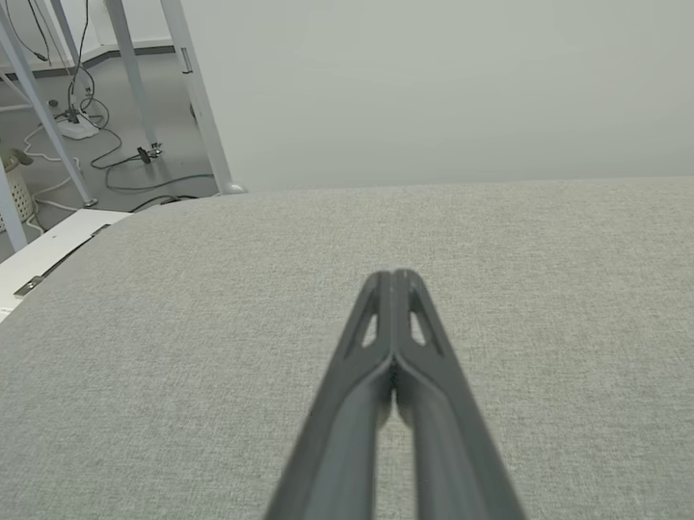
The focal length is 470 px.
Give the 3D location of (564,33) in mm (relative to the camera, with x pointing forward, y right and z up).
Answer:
(550, 264, 277)

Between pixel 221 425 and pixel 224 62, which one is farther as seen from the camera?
pixel 224 62

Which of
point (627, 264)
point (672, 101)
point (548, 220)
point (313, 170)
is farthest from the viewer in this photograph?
point (313, 170)

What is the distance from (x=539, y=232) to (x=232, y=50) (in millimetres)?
494

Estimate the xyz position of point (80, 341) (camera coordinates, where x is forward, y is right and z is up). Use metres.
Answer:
(0.337, -0.187, -0.057)

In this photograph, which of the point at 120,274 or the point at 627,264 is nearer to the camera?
the point at 627,264

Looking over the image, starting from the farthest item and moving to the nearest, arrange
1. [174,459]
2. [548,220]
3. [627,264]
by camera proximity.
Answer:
[548,220]
[627,264]
[174,459]

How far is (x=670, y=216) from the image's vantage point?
35.7cm

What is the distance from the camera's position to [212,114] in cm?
71.2

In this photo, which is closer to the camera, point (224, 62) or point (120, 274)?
point (120, 274)

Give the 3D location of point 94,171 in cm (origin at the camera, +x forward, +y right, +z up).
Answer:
(157.7, -83.0, 29.3)

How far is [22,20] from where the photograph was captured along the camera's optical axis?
7.932 feet

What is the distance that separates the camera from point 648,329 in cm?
26.5

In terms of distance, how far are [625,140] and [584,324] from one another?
459 millimetres

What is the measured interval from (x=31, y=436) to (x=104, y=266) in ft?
0.586

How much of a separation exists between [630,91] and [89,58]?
303.5 centimetres

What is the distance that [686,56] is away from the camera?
1.763ft

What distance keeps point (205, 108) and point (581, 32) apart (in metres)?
0.523

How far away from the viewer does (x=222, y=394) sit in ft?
0.903

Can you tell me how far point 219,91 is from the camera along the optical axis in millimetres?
685

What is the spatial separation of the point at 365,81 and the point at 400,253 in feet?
1.204

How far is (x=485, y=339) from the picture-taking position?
0.906 feet

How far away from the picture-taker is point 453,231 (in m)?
0.374
